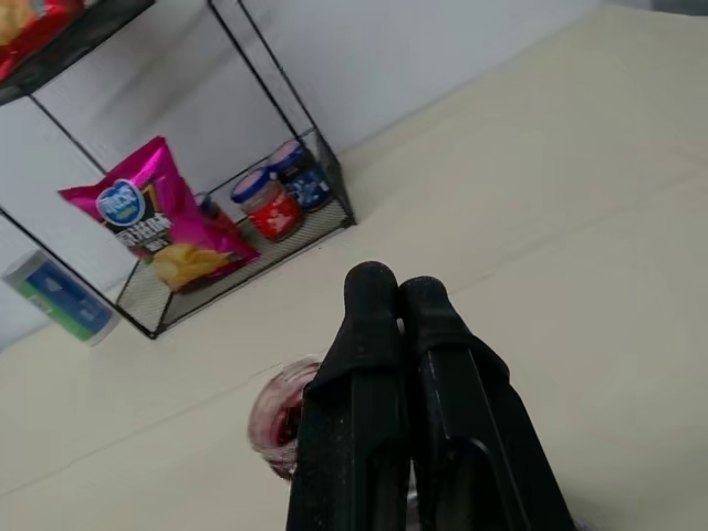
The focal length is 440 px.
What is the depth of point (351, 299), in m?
0.091
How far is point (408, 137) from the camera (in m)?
0.587
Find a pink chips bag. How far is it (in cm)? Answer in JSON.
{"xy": [144, 204], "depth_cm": 47.2}
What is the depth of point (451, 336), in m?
0.072
